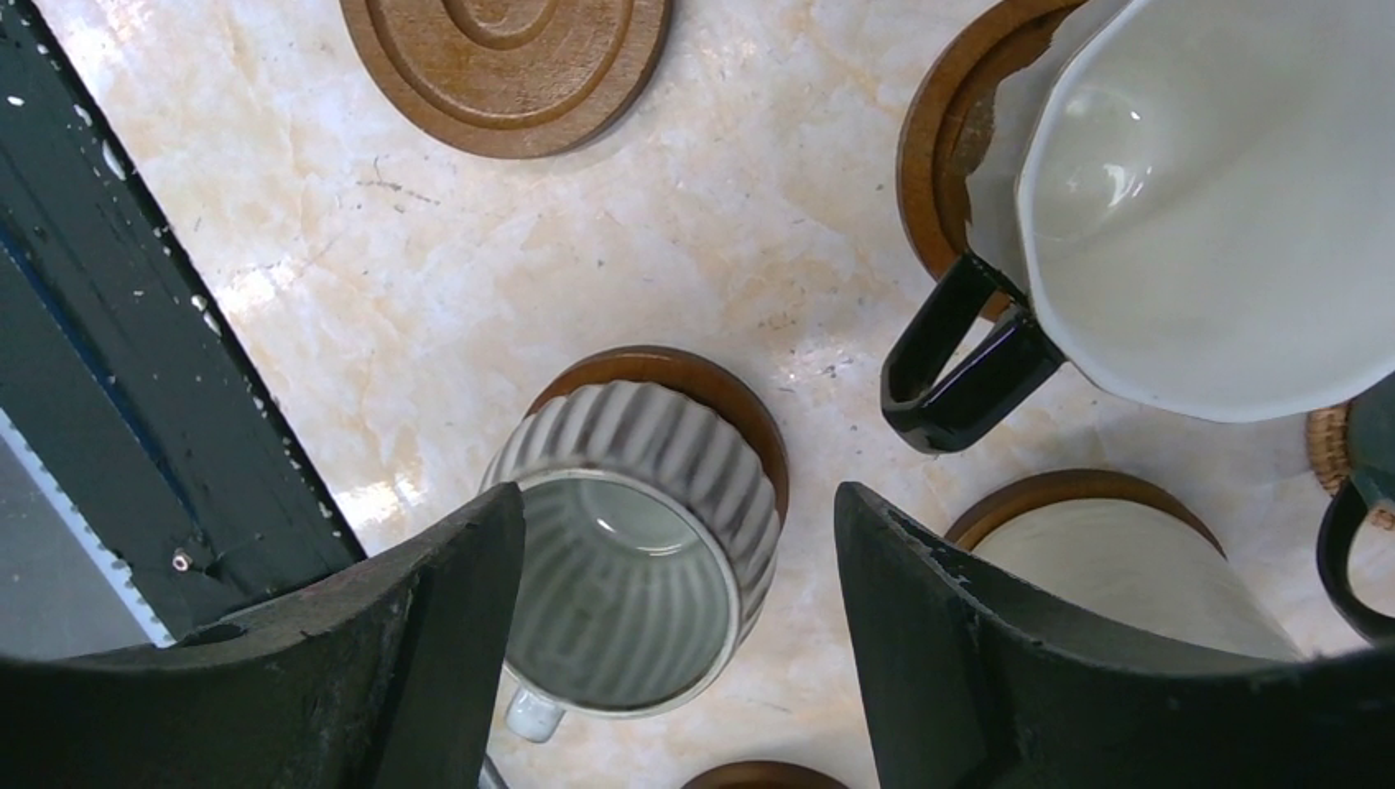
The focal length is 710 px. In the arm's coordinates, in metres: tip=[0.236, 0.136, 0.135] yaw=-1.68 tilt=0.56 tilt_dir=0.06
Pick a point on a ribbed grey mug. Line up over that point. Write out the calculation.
Ribbed grey mug: pixel (637, 472)
Spot straight below the gripper: (719, 350)
Offset right in the image ≈ -0.017 m
Offset up in the image ≈ -0.014 m
Image right, in the arm's axes = (cos(yaw), sin(yaw)) = (cos(-1.68), sin(-1.68)) = (-0.109, -0.994)
Image up, in the arm's axes = (-sin(yaw), cos(yaw)) = (0.994, -0.109)
Move = offset right × image right + offset up × image up = -0.017 × (-0.109, -0.994) + (-0.014) × (0.994, -0.109) = (-0.012, 0.018) m
New position = tip + move = (0.236, 0.136) + (-0.012, 0.018) = (0.224, 0.154) m
Length of the move = √((-0.012)² + 0.018²) = 0.022 m
Already lined up (within 0.02 m)? 0.022 ≥ 0.02, so no
